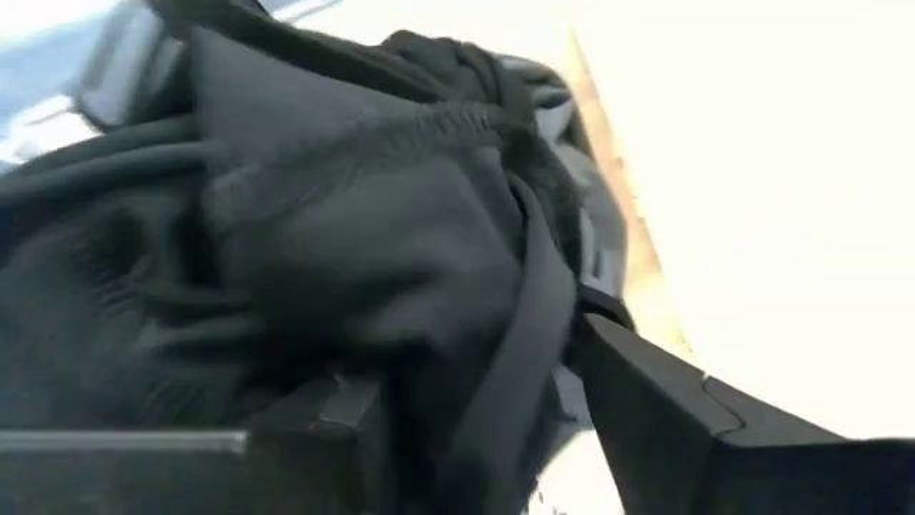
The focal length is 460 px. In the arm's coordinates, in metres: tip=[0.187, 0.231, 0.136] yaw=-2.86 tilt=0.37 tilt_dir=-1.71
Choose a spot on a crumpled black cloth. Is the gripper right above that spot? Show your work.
Crumpled black cloth: at (359, 243)
Spot straight below the gripper: (503, 342)
Offset right in the image ≈ -0.030 m
Offset up in the image ≈ 0.021 m
Image right, in the arm's axes = (cos(yaw), sin(yaw)) = (cos(-2.86), sin(-2.86)) = (-0.961, -0.278)
Image up, in the arm's axes = (-sin(yaw), cos(yaw)) = (0.278, -0.961)
Move = offset right × image right + offset up × image up = -0.030 × (-0.961, -0.278) + 0.021 × (0.278, -0.961) = (0.035, -0.012) m
Goal = tip + move = (0.187, 0.231) + (0.035, -0.012) = (0.222, 0.219) m
Length of the move = √(0.035² + (-0.012)²) = 0.037 m
Lined up (within 0.02 m)? 0.037 ≥ 0.02, so no
